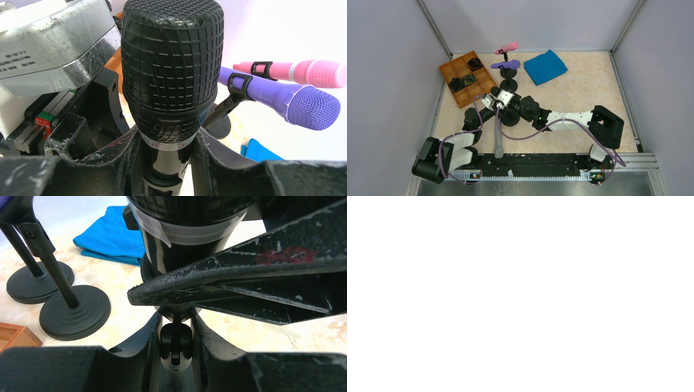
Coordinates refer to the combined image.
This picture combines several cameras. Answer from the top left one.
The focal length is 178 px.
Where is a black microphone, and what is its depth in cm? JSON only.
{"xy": [172, 69], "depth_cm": 6.9}
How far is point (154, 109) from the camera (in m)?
0.081
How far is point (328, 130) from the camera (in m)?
0.489
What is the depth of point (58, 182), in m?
0.035
